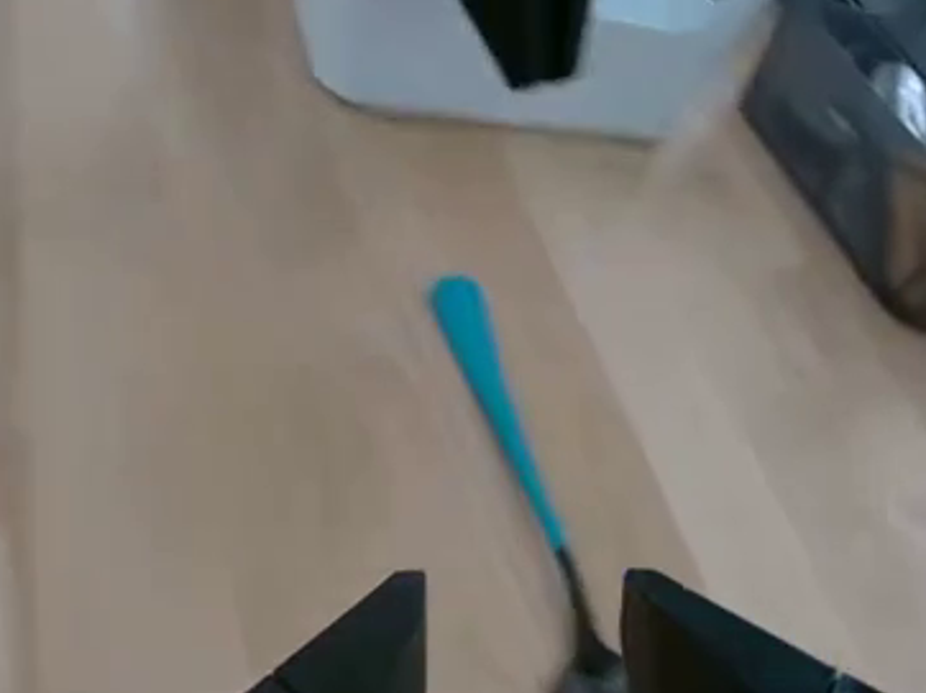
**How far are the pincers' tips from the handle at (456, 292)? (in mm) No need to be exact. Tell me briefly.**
The Euclidean distance from the gripper fingertips to the handle at (456, 292) is 201 mm.

